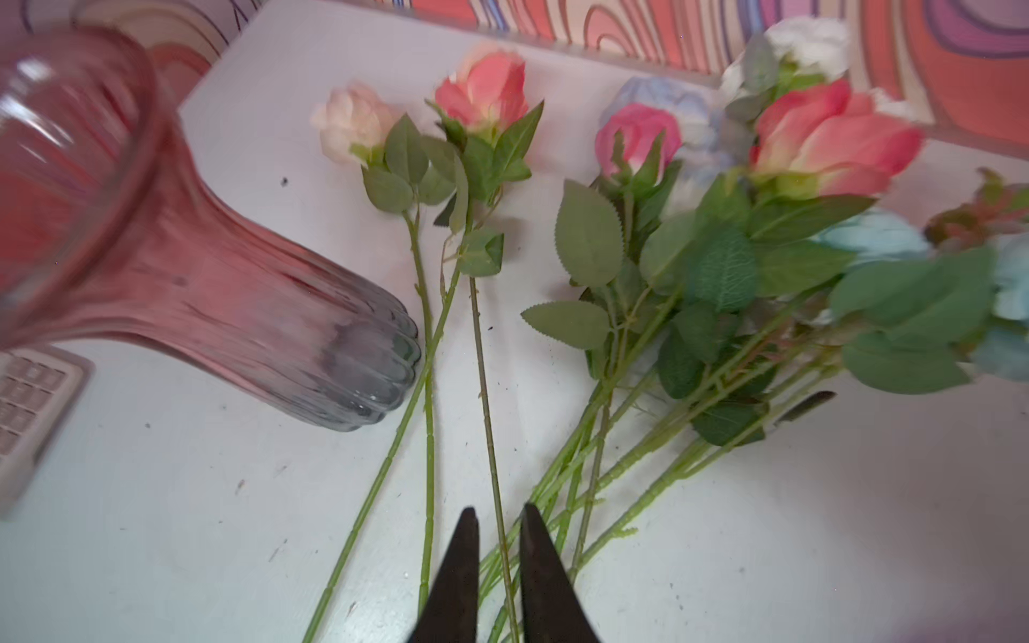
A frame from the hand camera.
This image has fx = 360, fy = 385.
Operator: If y increases upward from the bottom of the image, is the y of the green stem at pixel [448, 300] minus the y of the cream-white bloom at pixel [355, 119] negative or positive?
A. negative B. positive
Robot: A.
Operator: If the cream-white bloom swapped spots with whatever lies at the centre of the frame, would the cream-white bloom head right or left?
A. right B. left
Robot: A.
Operator: In a NumPy image array indexed as img[row, col] with row 0 at the top, is the row index of the pink vase larger than that of the cream-white bloom?
A. no B. yes
Robot: B.
Operator: Horizontally in the camera view, the space between the green stem at pixel [448, 300] and the pink vase lies on which side of the green stem at pixel [448, 300], right or left?
A. left B. right
Robot: A.
Operator: Someone ordered these by distance from the lens, farthest first: the green stem at pixel [448, 300], then the pink vase. Is that wrong or correct?
A. correct B. wrong
Robot: A.
Operator: Of the statements the cream-white bloom is nearer or the pink vase is nearer, regarding closeness to the lens, which one is an error?
A. the pink vase is nearer B. the cream-white bloom is nearer
Robot: B.
